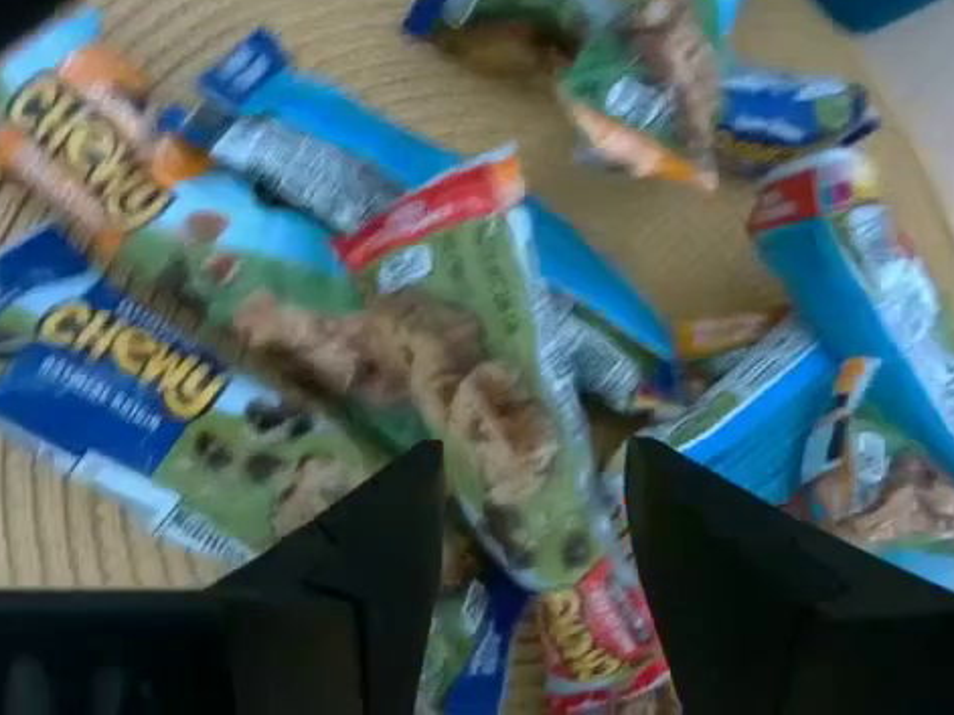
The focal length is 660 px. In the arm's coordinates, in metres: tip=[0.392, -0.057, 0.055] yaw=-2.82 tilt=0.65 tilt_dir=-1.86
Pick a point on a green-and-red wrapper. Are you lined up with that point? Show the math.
Green-and-red wrapper: at (487, 371)
Spot straight below the gripper: (480, 471)
Gap right in the image ≈ -0.001 m
Gap up in the image ≈ 0.020 m
Image right, in the arm's axes = (cos(yaw), sin(yaw)) = (cos(-2.82), sin(-2.82)) = (-0.949, -0.316)
Image up, in the arm's axes = (-sin(yaw), cos(yaw)) = (0.316, -0.949)
Move = gap right * image right + gap up * image up = -0.001 * (-0.949, -0.316) + 0.020 * (0.316, -0.949) = (0.007, -0.019) m
Goal = tip + move = (0.392, -0.057) + (0.007, -0.019) = (0.399, -0.076) m
Distance to move = sqrt(0.007^2 + (-0.019)^2) = 0.02025 m
Lined up (within 0.02 m)? 0.02025 >= 0.02, so no
